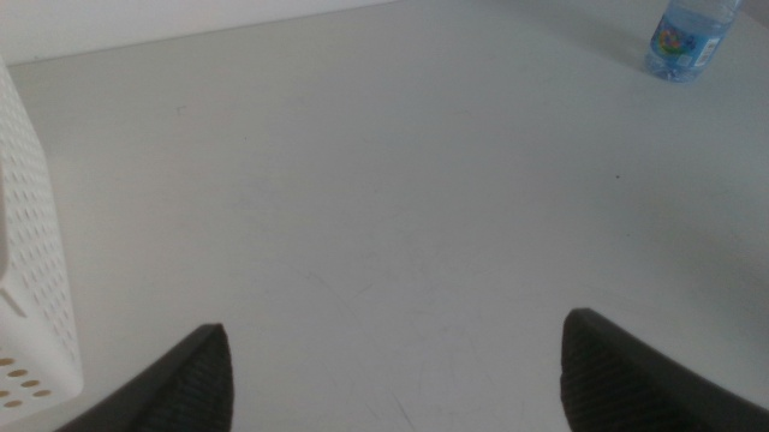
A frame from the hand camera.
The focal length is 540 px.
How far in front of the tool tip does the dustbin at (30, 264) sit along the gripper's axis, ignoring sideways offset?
About 17.8 centimetres, forward only.
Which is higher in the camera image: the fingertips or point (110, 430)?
The fingertips are higher in the camera image.
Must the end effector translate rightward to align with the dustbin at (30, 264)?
Nope.
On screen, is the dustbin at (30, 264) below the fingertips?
Nope.
